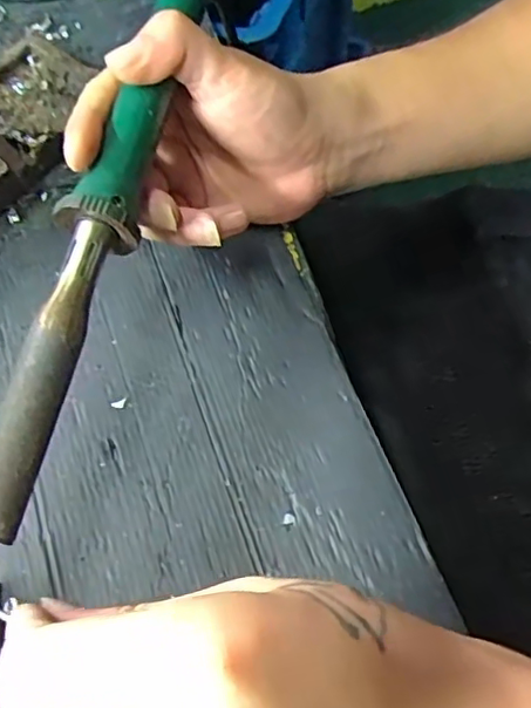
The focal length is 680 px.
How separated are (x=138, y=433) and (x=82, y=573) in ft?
0.210

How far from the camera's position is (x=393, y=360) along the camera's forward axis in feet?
1.601

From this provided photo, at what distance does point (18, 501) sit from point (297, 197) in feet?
0.626

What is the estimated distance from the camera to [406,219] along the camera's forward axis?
0.484 meters

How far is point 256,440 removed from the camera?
29.4 cm

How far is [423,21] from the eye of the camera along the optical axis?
59.70 inches

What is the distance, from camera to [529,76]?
1.142 ft

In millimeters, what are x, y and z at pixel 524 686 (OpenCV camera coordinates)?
(69, 89, 180)

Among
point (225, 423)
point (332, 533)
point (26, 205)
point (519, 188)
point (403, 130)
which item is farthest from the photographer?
point (519, 188)

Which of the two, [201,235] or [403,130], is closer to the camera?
[201,235]

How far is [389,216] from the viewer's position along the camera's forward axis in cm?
48.8

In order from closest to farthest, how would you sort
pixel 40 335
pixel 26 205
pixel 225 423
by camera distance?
pixel 40 335 < pixel 225 423 < pixel 26 205

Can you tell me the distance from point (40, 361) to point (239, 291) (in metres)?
0.121

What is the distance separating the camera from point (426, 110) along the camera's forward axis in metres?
0.338

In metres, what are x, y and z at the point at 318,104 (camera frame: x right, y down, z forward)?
(0.023, -0.111, 0.308)

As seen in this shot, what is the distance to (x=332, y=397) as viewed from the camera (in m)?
0.300

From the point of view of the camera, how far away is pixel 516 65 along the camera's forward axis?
1.133ft

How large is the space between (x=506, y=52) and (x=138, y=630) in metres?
0.326

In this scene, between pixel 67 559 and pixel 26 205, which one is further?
pixel 26 205

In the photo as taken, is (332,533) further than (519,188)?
No

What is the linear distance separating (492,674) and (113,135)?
0.226m

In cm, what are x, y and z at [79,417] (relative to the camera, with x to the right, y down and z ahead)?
(-8.4, 2.9, 30.3)

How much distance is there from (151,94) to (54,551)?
191 mm
